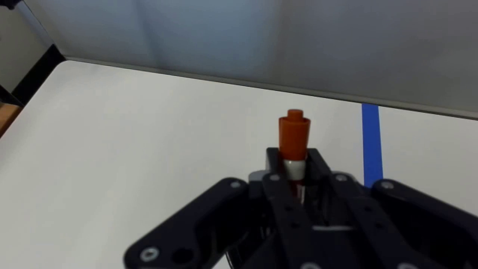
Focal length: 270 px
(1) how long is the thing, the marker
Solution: 1.7 in.
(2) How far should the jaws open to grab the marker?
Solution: 0.6 in.
